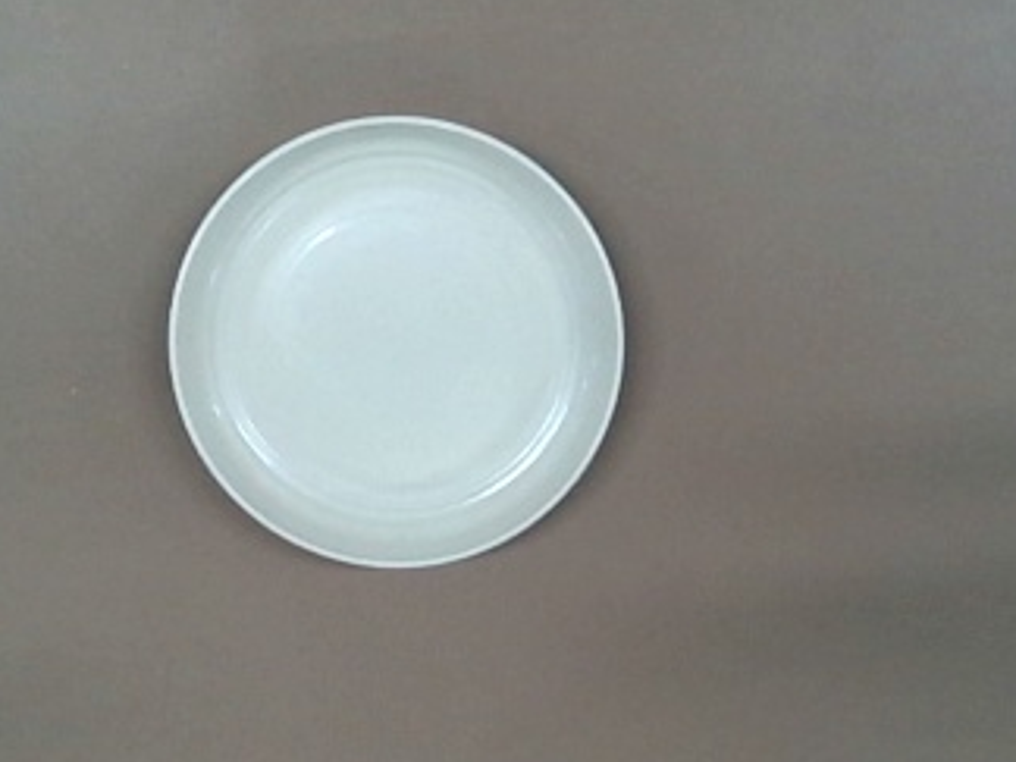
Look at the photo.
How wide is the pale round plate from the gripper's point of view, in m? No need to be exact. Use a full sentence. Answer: The pale round plate measures 0.20 m across.
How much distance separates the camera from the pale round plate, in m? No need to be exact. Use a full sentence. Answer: The pale round plate sits 0.55 m from the camera.
